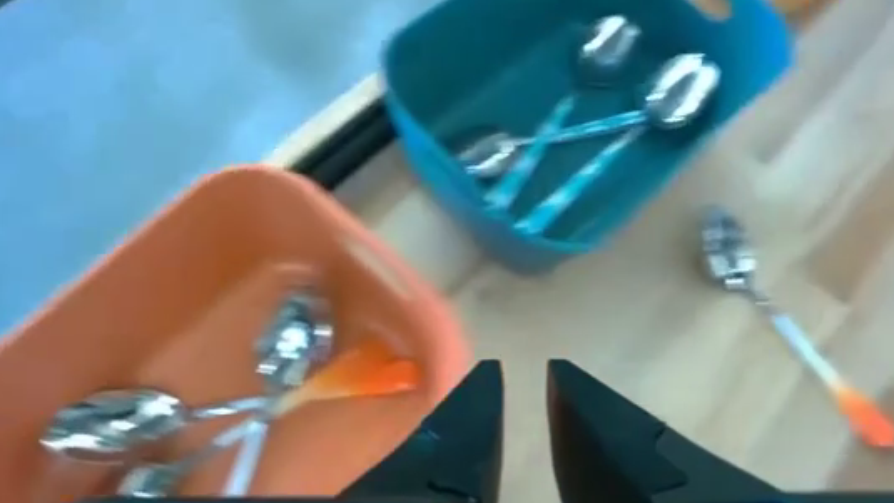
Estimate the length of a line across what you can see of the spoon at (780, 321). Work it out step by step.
Physical size ≈ 16.4 cm
Endpoints: (703, 221), (878, 447)
Size in the image = sqrt((878 - 703)^2 + (447 - 221)^2) = 286 px
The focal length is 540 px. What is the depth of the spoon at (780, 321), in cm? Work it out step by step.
Distance = focal length * physical size / size in the image = 540 * 16.4 / 286 = 31.0 cm
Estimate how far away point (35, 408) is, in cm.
23.2
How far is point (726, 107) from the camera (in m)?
0.319
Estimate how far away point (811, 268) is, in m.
0.340
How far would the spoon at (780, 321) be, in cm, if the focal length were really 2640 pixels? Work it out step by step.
Distance = focal length * physical size / size in the image = 2640 * 16.4 / 286 = 151.4 cm
